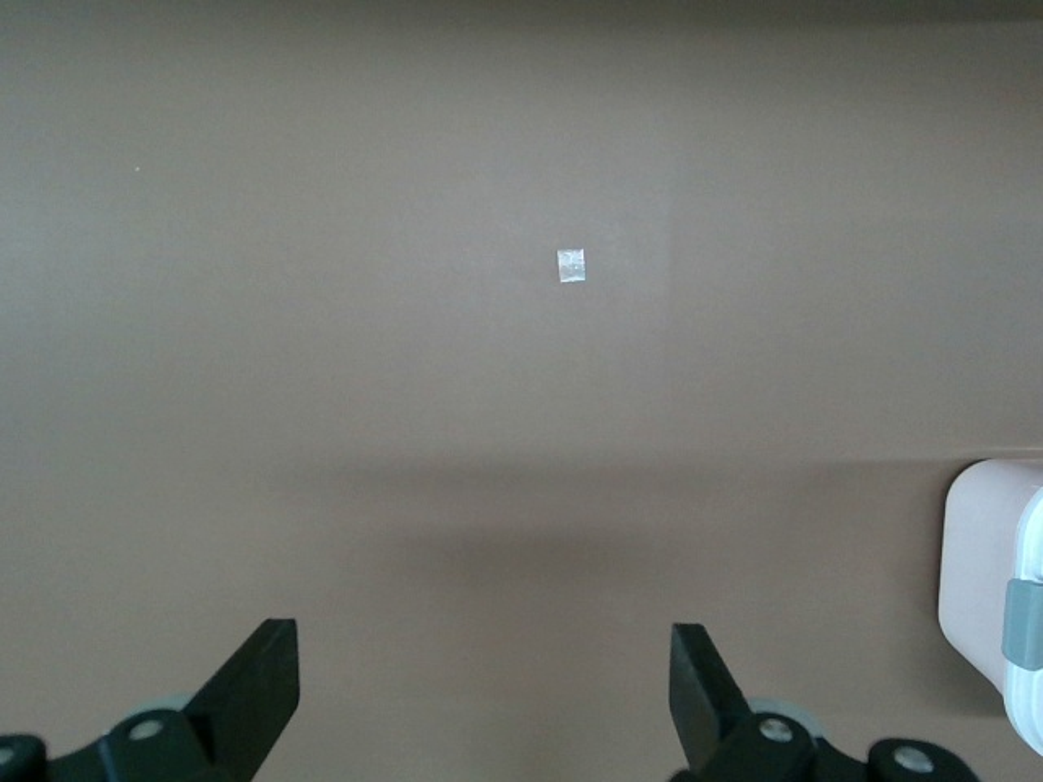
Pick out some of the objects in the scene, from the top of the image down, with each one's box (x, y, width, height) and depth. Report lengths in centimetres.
- small silver square: [557, 249, 28, 34]; 58.8 cm
- white plastic container: [939, 461, 104, 293]; 52.4 cm

